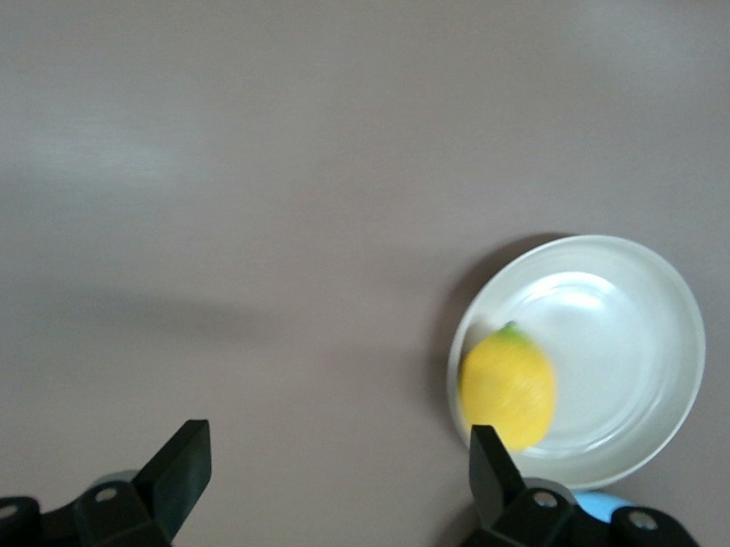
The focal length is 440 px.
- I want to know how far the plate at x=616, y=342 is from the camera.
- 35.7 cm
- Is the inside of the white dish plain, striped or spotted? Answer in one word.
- Plain
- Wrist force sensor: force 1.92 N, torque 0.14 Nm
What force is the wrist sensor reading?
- The wrist sensor reads a force of 1.92 N.
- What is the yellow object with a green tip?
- A lemon
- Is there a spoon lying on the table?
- No, there is no spoon on the table.
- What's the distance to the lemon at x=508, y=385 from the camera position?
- 30.7 cm
